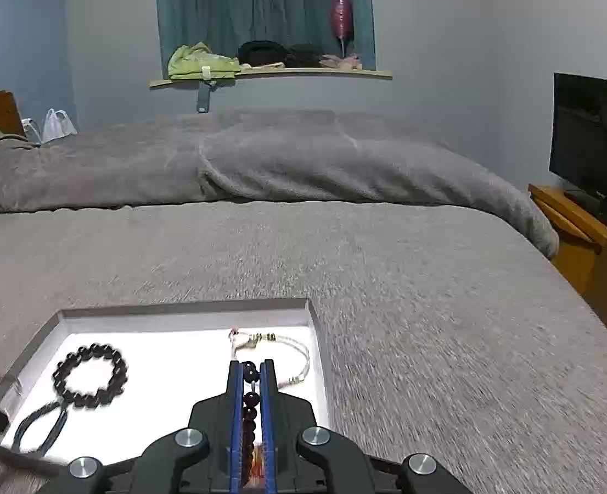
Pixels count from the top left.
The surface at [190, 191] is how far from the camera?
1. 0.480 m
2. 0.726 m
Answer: 2.
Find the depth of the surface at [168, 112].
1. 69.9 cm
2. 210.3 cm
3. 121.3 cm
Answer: 2.
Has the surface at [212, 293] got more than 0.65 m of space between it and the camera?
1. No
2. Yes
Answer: 1.
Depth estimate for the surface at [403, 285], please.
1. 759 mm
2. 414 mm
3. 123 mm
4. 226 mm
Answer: 2.
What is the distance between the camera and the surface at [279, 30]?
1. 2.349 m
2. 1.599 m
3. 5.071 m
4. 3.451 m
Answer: 1.
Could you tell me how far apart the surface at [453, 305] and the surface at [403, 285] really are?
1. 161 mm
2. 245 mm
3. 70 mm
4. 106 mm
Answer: 3.
